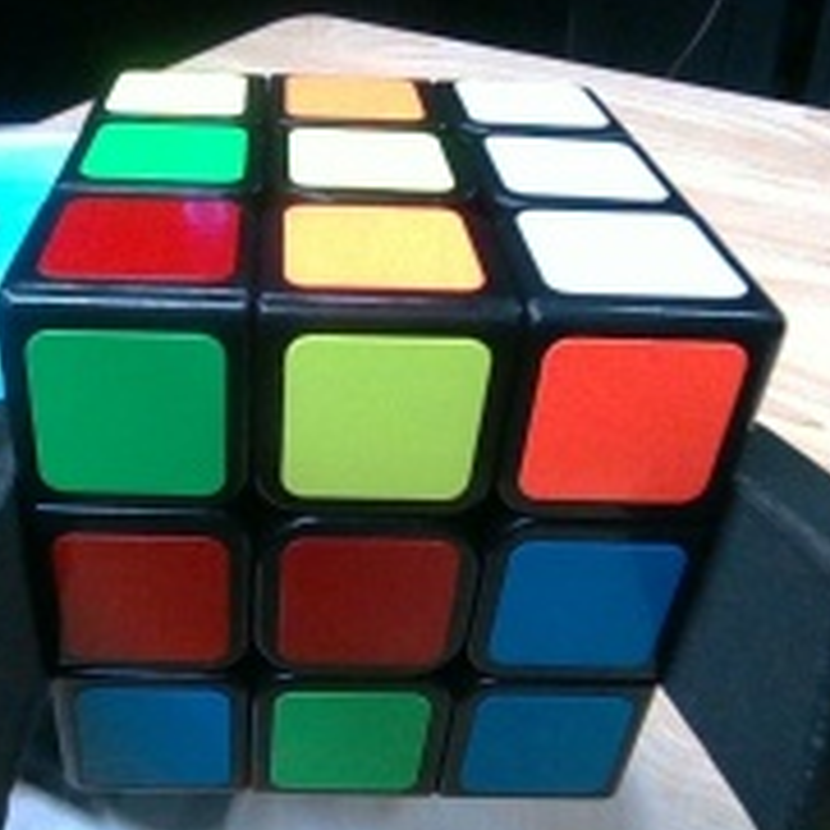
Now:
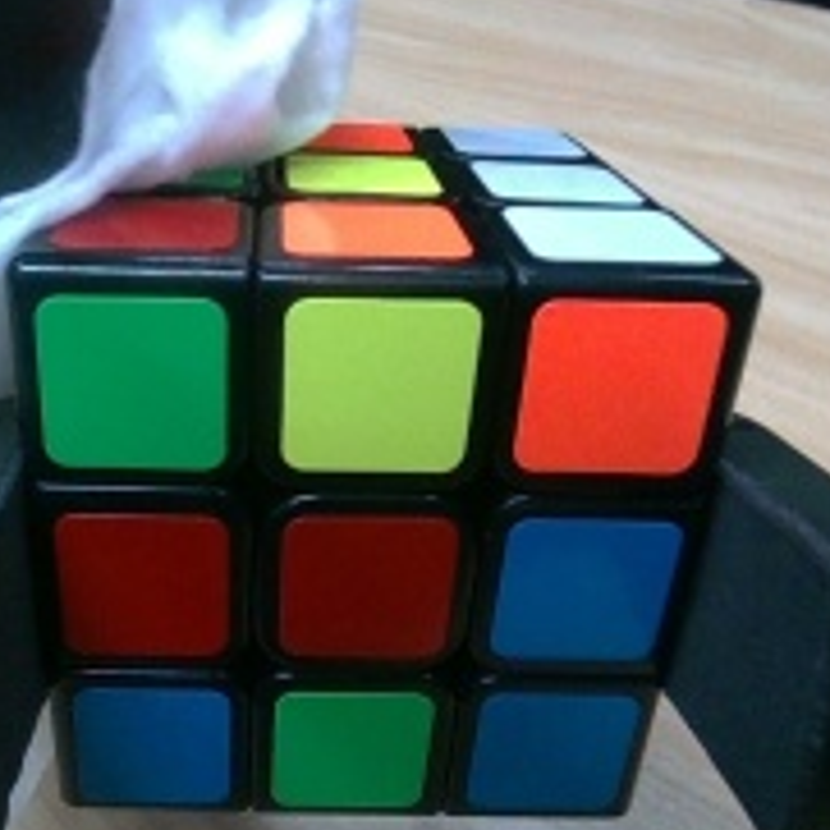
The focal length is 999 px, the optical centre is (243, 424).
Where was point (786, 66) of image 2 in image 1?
out of view
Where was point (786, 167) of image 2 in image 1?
out of view
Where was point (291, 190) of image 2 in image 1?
on the gripper
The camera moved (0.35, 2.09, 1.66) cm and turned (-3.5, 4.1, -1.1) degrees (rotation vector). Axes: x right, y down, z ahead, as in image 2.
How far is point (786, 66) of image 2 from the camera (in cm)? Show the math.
In image 1: out of view, so can't triangulate
Depth by eye ~ 35.1 cm
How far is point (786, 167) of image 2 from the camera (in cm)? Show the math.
In image 1: out of view, so can't triangulate
Depth by eye ~ 30.0 cm
